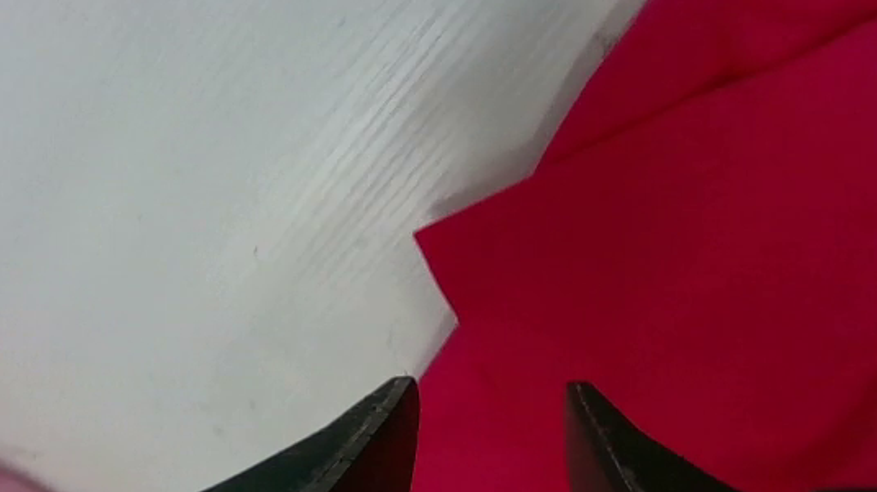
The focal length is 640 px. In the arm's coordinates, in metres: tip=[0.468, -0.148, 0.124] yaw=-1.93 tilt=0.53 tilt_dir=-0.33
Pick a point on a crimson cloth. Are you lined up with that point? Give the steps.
Crimson cloth: pixel (735, 246)
Spot straight below the gripper: (504, 283)
Error right in the image ≈ 0.081 m
Error up in the image ≈ 0.015 m
Image right, in the arm's axes = (cos(yaw), sin(yaw)) = (cos(-1.93), sin(-1.93)) = (-0.352, -0.936)
Image up, in the arm's axes = (-sin(yaw), cos(yaw)) = (0.936, -0.352)
Move = error right × image right + error up × image up = 0.081 × (-0.352, -0.936) + 0.015 × (0.936, -0.352) = (-0.014, -0.081) m
New position = tip + move = (0.468, -0.148) + (-0.014, -0.081) = (0.454, -0.229) m
Length of the move = √((-0.014)² + (-0.081)²) = 0.082 m
Lined up (within 0.02 m)? 0.082 ≥ 0.02, so no
